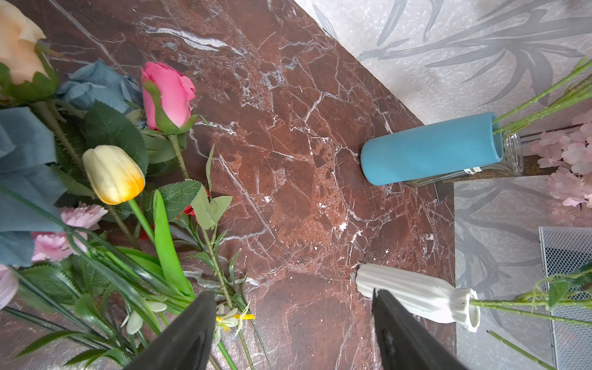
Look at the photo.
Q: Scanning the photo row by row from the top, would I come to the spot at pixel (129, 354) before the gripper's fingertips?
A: No.
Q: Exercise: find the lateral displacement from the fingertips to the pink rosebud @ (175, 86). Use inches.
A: Left by 4.3in.
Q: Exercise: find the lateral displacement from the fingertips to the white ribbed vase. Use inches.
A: Right by 7.8in.
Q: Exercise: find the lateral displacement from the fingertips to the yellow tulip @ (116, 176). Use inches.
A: Left by 5.4in.
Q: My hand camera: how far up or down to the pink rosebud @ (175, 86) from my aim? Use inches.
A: Up by 3.0in.
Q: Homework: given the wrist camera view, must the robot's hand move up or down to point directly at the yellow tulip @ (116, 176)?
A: Up.
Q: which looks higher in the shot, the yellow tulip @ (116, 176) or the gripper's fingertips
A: The yellow tulip @ (116, 176).
